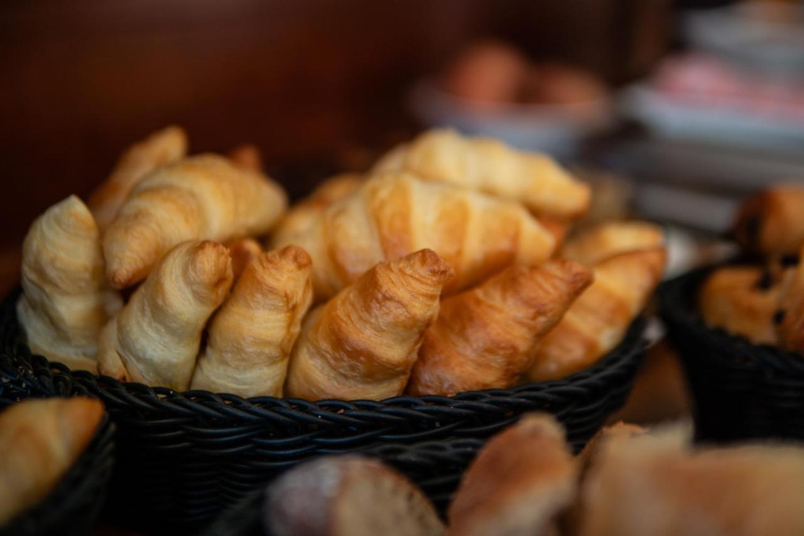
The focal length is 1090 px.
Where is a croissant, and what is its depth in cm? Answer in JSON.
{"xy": [416, 229], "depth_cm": 45.3}
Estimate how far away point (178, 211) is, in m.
0.44
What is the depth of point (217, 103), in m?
0.82
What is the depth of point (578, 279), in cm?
42.5
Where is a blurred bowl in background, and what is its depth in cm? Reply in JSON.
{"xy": [514, 119], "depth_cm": 91.7}
